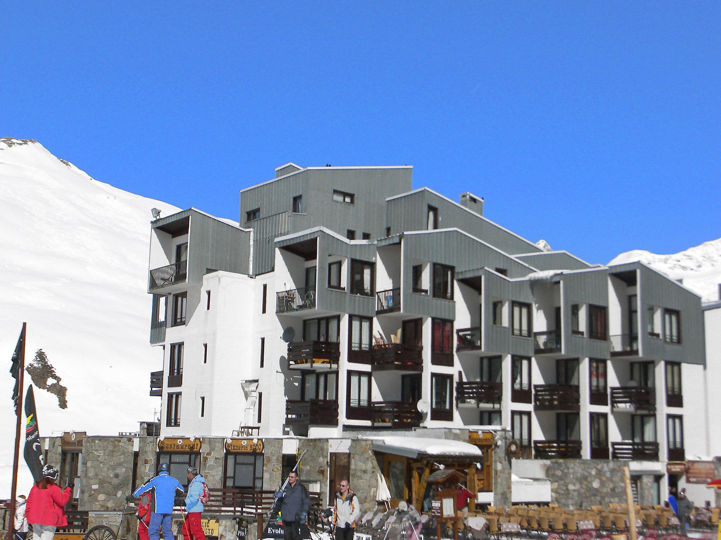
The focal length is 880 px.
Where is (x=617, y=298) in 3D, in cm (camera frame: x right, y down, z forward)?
(1464, 163, 5016)

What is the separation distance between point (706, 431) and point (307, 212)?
26166 millimetres

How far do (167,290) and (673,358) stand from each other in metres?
28.8

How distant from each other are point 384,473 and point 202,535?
16.0 metres

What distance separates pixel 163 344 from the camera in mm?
50500

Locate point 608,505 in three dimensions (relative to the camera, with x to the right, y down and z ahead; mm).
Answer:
(11780, 11227, 41906)

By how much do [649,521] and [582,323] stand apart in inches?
590

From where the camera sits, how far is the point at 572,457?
153ft

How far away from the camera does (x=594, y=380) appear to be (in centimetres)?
4875

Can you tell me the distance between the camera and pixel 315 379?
4472 cm

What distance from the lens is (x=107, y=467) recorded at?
1773 inches

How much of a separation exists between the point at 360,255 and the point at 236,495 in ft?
49.1

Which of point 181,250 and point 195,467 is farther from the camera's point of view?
point 181,250

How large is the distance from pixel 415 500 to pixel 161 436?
19.0 meters

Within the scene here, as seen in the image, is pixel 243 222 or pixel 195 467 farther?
pixel 243 222

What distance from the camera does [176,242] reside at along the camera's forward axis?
165 ft

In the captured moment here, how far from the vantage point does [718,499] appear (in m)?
43.3

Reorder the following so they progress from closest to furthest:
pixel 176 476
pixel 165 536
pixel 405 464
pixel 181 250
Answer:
pixel 165 536, pixel 405 464, pixel 176 476, pixel 181 250

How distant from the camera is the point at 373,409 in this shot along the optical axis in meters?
43.9

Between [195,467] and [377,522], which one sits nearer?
[377,522]

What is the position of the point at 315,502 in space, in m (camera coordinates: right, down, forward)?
(-1.75, 9.01, 34.09)

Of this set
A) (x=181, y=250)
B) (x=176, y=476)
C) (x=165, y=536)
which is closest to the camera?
(x=165, y=536)

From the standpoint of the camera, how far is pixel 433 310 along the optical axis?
45500 millimetres
